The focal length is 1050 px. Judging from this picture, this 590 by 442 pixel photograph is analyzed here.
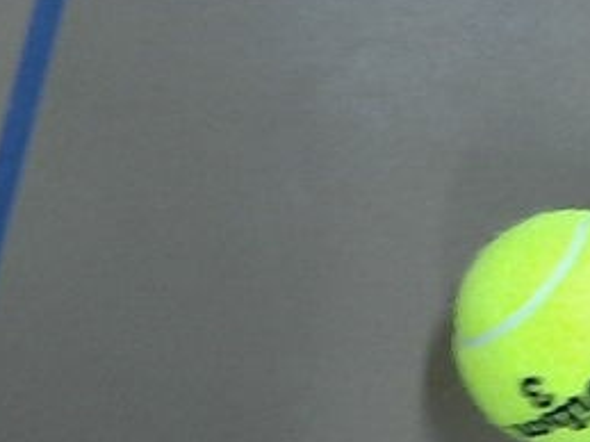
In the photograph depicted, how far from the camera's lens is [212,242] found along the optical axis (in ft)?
1.140

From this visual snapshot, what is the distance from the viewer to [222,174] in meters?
0.350

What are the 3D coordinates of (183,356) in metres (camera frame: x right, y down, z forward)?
(-0.036, 0.044, 0.343)

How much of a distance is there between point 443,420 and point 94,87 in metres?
0.159

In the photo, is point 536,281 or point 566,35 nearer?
point 536,281

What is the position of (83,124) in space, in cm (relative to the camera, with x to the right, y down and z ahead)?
(-7.1, -3.3, 35.2)

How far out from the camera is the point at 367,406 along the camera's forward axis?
13.42 inches

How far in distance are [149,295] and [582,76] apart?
16.3 cm

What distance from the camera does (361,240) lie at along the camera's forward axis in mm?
348

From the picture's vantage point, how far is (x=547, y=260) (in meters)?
0.292

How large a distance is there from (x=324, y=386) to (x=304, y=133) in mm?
84

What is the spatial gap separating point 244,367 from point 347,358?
0.033 metres

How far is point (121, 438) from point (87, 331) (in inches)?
1.41

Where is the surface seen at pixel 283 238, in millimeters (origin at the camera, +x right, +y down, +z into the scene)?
(-4, 6, 348)

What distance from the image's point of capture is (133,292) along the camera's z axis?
13.59 inches

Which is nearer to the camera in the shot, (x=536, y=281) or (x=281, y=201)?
(x=536, y=281)

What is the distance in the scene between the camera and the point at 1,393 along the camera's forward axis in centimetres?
34.1

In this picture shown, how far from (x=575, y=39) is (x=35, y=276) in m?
0.198

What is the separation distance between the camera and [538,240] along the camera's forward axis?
11.76 inches

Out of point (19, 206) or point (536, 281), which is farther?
point (19, 206)

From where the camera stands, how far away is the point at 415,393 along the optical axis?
341mm
